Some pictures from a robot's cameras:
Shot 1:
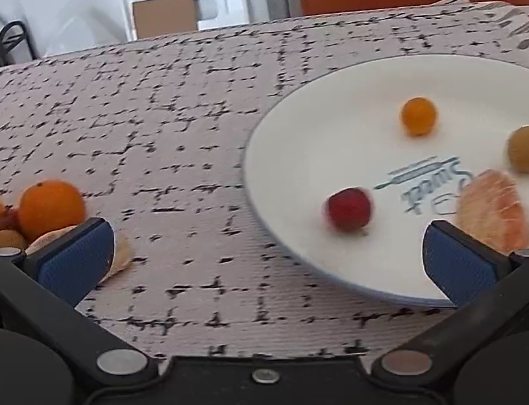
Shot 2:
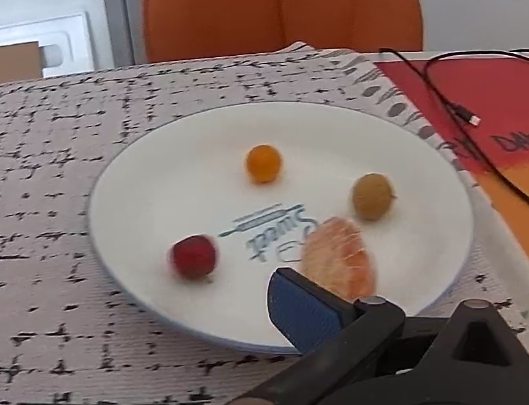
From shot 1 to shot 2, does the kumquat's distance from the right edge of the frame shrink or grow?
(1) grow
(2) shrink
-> (1)
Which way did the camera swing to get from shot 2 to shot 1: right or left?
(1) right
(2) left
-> (2)
